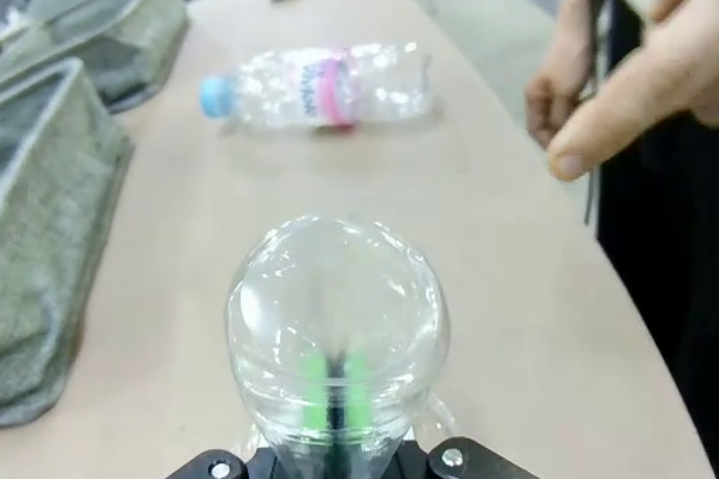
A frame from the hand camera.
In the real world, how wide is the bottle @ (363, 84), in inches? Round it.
~2in
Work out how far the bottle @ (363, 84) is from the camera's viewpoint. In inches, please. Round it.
~13in
